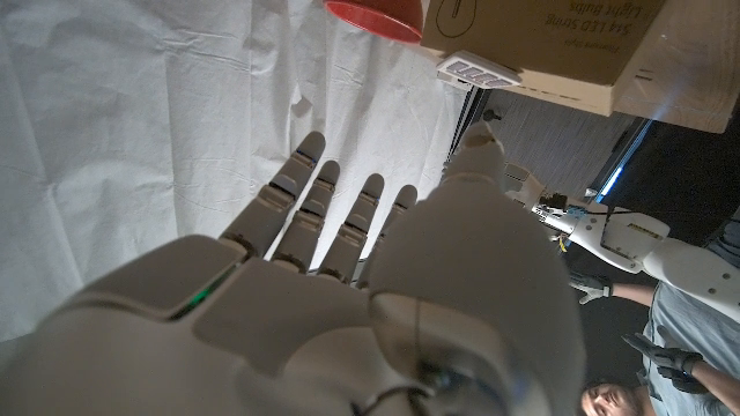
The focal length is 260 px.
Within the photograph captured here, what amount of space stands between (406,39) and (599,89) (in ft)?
1.134

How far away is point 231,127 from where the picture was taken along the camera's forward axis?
0.698 m

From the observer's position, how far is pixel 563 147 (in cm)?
178.3

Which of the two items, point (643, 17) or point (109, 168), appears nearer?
point (643, 17)

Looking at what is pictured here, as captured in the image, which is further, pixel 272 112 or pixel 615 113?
pixel 615 113

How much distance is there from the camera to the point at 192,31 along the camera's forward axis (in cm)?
56.2

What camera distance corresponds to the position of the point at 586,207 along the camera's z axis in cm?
43.1

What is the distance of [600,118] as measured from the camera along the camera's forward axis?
161.9cm

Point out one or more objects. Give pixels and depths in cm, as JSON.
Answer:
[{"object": "calculator", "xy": [479, 71], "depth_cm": 20.1}, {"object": "box", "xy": [555, 42], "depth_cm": 17.0}]

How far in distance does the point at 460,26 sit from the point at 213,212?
78.9 cm

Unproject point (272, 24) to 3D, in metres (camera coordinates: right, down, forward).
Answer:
(-0.234, -0.441, 0.645)

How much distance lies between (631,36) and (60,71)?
83.5cm

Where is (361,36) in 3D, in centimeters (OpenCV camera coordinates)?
(-1.2, -51.6, 80.5)

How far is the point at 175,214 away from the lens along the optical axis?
0.721m

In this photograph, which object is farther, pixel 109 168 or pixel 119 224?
pixel 119 224

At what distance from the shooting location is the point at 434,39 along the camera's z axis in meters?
0.223

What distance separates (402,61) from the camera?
88.4 cm

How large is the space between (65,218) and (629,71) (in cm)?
97.1
